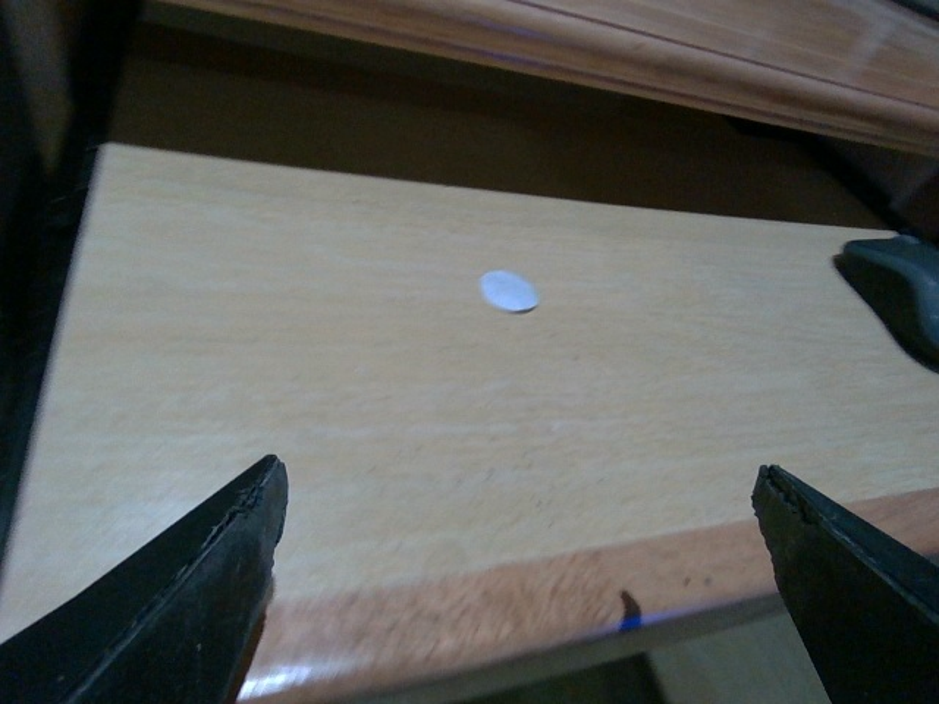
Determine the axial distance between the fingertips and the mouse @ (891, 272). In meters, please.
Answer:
Roughly 0.233 m.
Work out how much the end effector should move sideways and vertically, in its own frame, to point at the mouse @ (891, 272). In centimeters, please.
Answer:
Right 23.2 cm and down 5.2 cm.
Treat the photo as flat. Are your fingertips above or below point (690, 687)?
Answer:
Above.
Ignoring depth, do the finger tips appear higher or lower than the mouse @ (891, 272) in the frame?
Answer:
Lower.
